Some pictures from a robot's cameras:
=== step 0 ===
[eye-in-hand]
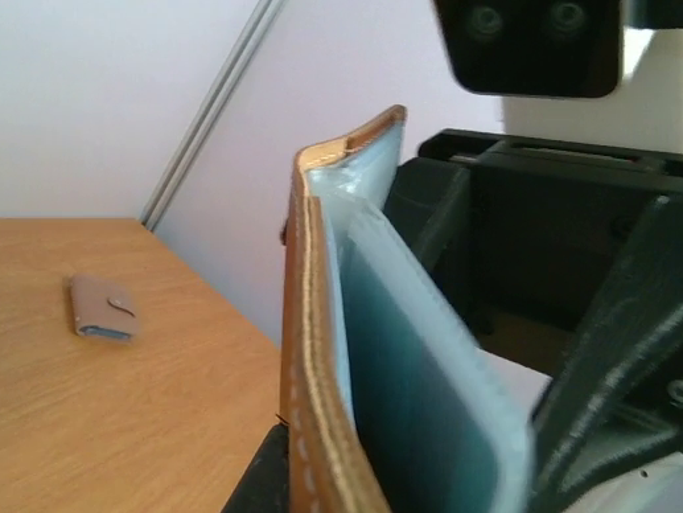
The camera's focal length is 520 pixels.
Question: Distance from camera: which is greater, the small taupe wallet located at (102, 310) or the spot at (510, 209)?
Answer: When the small taupe wallet located at (102, 310) and the spot at (510, 209) are compared by camera distance, the farther is the small taupe wallet located at (102, 310).

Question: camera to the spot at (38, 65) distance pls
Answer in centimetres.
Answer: The distance between the lens and the spot at (38, 65) is 61.4 cm.

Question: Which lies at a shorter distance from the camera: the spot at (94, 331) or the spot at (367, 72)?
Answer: Looking at the spot at (94, 331) and the spot at (367, 72), the camera sits closer to the spot at (94, 331).

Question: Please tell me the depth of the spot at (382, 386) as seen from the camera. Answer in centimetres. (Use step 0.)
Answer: The z-distance from the camera to the spot at (382, 386) is 7.7 cm.

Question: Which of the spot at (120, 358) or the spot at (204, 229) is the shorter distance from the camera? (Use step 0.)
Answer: Looking at the spot at (120, 358) and the spot at (204, 229), what sits nearer the lens is the spot at (120, 358).

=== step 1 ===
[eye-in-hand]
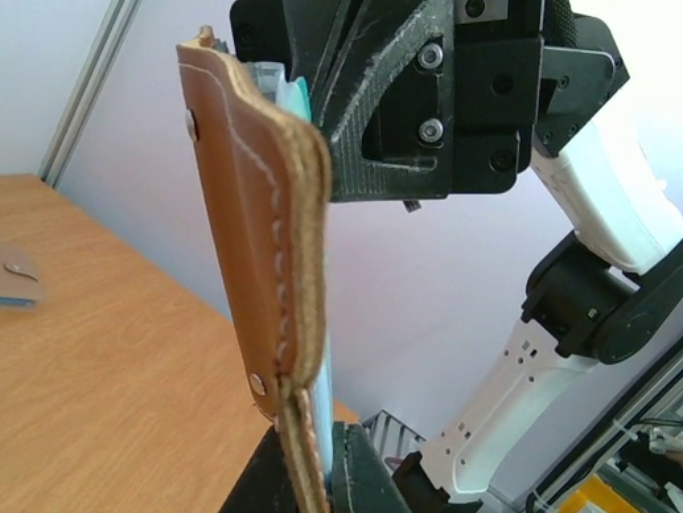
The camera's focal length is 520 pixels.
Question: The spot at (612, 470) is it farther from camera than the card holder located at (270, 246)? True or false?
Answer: true

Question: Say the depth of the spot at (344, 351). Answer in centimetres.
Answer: The depth of the spot at (344, 351) is 88.1 cm.

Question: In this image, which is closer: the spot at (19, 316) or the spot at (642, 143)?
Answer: Between the spot at (19, 316) and the spot at (642, 143), the one more in the foreground is the spot at (19, 316).

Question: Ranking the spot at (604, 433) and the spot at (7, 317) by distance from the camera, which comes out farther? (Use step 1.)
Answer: Between the spot at (604, 433) and the spot at (7, 317), the more distant from the lens is the spot at (604, 433).

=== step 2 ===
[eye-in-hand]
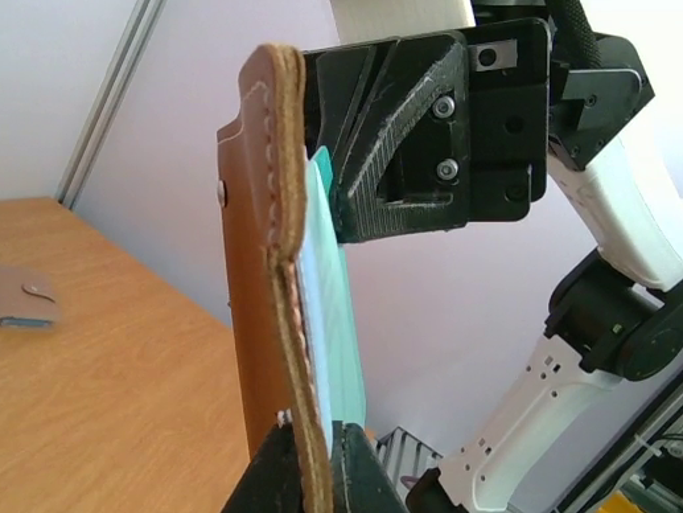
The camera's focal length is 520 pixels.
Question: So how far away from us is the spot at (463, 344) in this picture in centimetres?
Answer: The estimated depth of the spot at (463, 344) from the camera is 83.8 cm.

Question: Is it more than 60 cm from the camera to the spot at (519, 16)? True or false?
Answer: false

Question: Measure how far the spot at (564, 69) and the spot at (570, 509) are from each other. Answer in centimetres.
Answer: As the crow flies, the spot at (564, 69) to the spot at (570, 509) is 78.4 cm.

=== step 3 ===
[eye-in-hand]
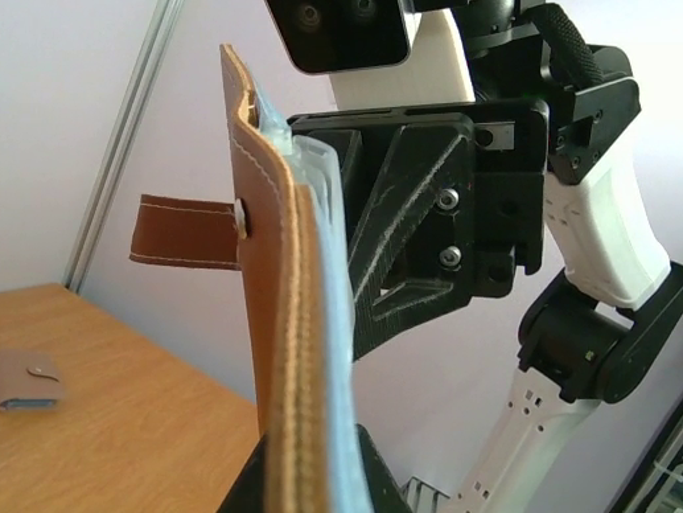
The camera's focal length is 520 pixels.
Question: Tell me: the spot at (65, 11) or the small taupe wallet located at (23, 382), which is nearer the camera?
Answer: Depth-wise, of the spot at (65, 11) and the small taupe wallet located at (23, 382), the nearer is the small taupe wallet located at (23, 382).

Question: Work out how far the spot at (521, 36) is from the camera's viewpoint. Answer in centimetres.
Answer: The range from the camera to the spot at (521, 36) is 24.6 cm.

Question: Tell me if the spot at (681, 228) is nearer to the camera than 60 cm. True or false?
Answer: false

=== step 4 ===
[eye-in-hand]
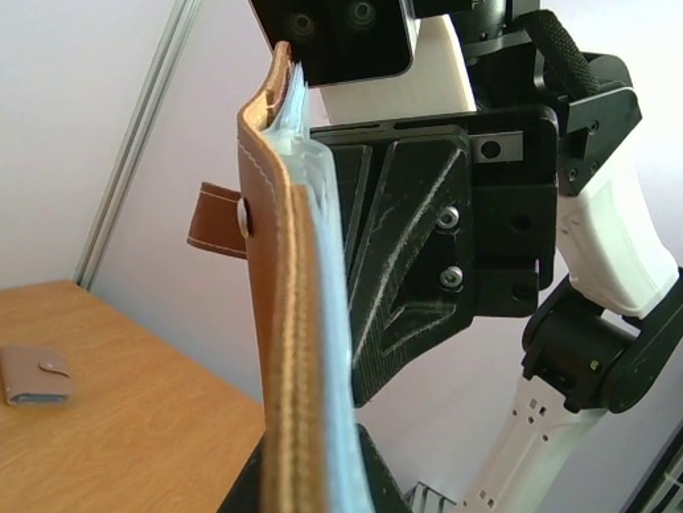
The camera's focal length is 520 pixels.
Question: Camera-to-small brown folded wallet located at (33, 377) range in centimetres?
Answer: From where the picture was taken, the small brown folded wallet located at (33, 377) is about 62.8 cm away.

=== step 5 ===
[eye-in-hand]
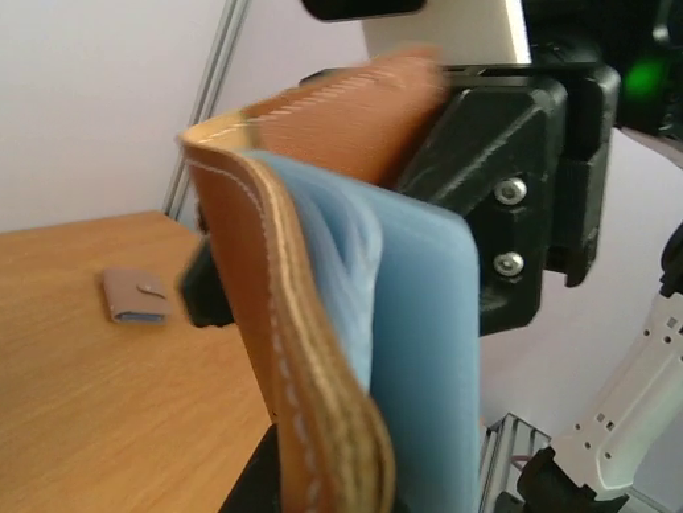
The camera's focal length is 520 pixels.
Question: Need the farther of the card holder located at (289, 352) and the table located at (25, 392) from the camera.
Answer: Comparing the card holder located at (289, 352) with the table located at (25, 392), the object at greater depth is the table.

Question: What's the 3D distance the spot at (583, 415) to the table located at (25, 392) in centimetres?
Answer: In the real scene, the spot at (583, 415) and the table located at (25, 392) are separated by 53.7 cm, point to point.

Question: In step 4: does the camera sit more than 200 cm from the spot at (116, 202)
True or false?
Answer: false

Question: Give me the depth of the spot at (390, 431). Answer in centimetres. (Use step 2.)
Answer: The camera depth at the spot at (390, 431) is 88.8 cm.

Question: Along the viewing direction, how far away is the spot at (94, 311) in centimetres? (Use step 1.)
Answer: The camera is separated from the spot at (94, 311) by 67.0 cm.

